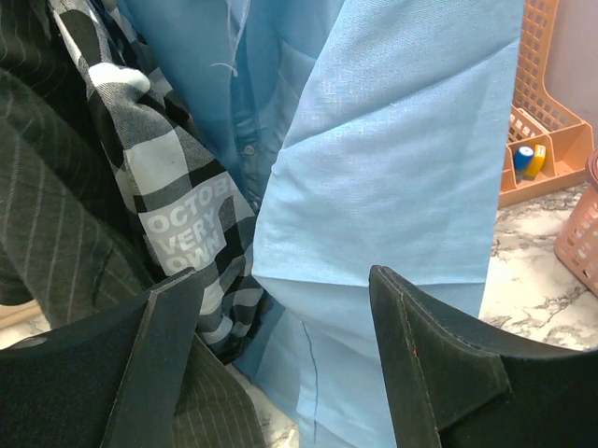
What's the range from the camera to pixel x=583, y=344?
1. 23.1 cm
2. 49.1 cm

2

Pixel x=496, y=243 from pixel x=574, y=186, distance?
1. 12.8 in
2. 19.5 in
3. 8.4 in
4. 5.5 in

3

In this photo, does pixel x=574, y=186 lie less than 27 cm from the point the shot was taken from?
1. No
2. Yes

1

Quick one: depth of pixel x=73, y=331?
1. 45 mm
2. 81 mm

2

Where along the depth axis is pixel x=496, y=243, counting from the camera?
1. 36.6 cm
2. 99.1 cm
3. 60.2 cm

3

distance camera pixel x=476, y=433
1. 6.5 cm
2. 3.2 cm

1

